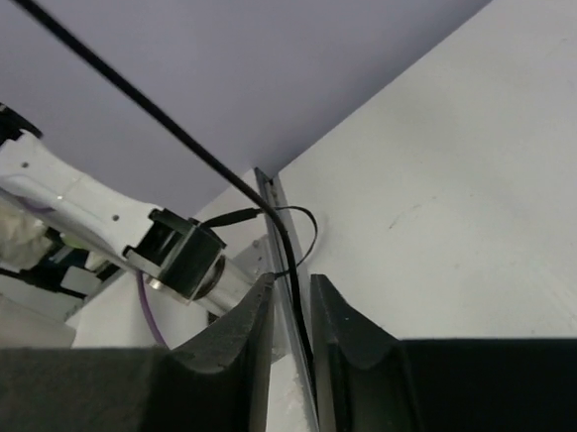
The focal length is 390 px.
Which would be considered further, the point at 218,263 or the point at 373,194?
the point at 373,194

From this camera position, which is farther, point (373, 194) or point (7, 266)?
point (7, 266)

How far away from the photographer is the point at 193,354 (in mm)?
75

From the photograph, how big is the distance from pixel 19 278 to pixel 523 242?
6.311ft

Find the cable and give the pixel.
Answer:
(124, 91)

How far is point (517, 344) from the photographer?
0.112 feet

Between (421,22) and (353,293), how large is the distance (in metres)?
0.455

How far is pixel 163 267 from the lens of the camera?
0.382m

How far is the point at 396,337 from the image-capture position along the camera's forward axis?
34.8 cm

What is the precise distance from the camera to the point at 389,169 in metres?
0.488

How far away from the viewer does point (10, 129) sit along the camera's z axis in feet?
1.364

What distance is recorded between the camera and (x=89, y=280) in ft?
6.044

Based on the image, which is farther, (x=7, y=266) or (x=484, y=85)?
(x=7, y=266)

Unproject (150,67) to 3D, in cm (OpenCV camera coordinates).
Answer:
(-20.5, -22.0, 58.3)

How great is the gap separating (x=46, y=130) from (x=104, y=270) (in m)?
0.553

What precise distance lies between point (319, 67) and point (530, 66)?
0.986ft

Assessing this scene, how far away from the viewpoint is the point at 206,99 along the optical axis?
0.623m

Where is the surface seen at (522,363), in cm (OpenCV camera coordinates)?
(2.0, 1.3, 3.3)
